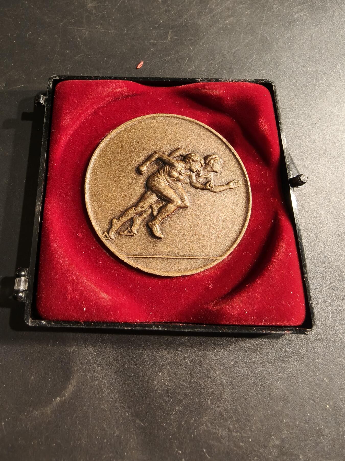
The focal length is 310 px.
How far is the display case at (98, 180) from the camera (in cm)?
11.3
